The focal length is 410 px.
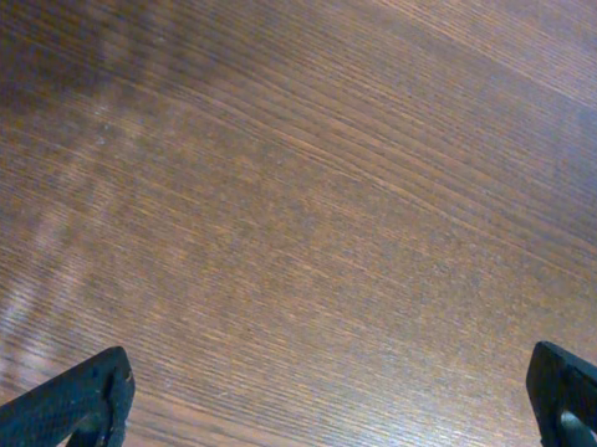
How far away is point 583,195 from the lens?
23.5 centimetres

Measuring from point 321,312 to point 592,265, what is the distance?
0.556ft

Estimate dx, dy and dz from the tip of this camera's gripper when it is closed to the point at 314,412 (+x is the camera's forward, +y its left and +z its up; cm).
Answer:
(11.8, -0.1, -6.7)

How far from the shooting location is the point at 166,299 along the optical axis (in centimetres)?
21.4

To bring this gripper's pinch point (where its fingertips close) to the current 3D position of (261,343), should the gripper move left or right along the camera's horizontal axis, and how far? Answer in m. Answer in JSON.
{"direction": "left", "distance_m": 0.027}

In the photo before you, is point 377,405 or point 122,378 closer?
point 122,378

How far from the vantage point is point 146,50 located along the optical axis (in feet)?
0.74

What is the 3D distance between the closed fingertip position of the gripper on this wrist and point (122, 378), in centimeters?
4.8

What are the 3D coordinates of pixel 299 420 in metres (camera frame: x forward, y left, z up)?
(0.212, -0.001, -0.104)

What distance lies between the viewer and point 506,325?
224 mm

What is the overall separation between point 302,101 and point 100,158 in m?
0.11

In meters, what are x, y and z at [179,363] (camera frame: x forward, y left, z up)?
(0.211, 0.060, -0.071)

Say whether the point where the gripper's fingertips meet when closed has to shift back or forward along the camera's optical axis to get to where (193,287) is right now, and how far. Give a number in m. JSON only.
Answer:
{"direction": "forward", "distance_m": 0.121}

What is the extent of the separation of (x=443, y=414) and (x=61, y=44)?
287 millimetres

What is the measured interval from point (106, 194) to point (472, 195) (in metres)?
0.20

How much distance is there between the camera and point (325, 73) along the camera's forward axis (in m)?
0.23

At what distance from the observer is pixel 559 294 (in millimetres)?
227

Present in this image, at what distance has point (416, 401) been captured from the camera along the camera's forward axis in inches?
8.53

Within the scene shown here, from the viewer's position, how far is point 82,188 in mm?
217

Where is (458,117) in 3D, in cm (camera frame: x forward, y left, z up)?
(23.4, -9.6, 6.4)

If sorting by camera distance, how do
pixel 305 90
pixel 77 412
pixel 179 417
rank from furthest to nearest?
1. pixel 305 90
2. pixel 179 417
3. pixel 77 412

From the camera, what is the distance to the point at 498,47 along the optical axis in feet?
0.79

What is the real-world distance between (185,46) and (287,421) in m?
0.21

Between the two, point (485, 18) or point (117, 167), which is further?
point (485, 18)

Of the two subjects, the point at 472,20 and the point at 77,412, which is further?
the point at 472,20

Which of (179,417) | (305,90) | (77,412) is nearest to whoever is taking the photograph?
(77,412)

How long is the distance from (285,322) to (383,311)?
0.05 meters
